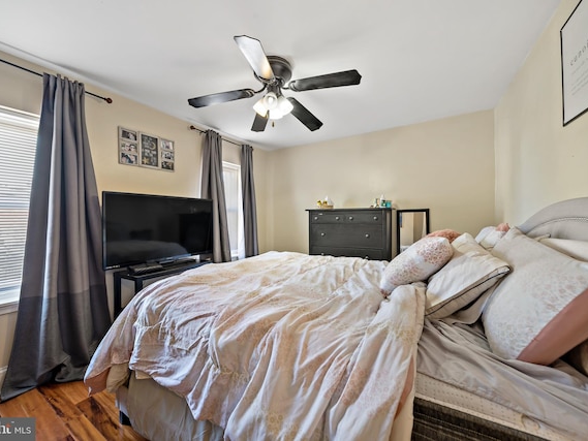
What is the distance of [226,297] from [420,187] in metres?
2.92

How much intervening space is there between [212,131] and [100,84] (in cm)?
120

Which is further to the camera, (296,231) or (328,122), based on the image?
(296,231)

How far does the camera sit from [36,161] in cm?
180

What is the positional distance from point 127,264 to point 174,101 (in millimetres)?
1729

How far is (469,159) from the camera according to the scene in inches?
112

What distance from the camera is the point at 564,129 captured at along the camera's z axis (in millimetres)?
1333

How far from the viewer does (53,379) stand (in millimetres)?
1766

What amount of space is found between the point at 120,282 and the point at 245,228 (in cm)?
184

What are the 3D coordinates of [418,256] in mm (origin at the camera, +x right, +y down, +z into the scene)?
(640, 186, 1213)

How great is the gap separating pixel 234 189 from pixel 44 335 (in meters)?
2.59

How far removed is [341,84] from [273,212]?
9.62ft

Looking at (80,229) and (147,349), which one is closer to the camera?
(147,349)

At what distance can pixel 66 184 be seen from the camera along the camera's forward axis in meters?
1.88

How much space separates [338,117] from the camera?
290 centimetres

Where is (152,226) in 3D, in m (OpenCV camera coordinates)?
(-1.44, 0.06, 2.40)

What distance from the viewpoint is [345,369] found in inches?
26.9

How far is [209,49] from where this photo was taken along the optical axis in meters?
1.72

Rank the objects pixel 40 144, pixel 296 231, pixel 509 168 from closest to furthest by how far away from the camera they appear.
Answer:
pixel 40 144 → pixel 509 168 → pixel 296 231

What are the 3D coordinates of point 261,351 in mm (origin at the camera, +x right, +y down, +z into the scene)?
(-112, 458, 821)

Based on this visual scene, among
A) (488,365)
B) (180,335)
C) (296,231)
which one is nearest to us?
(488,365)

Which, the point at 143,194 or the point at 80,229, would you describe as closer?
the point at 80,229

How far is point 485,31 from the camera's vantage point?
1571 millimetres
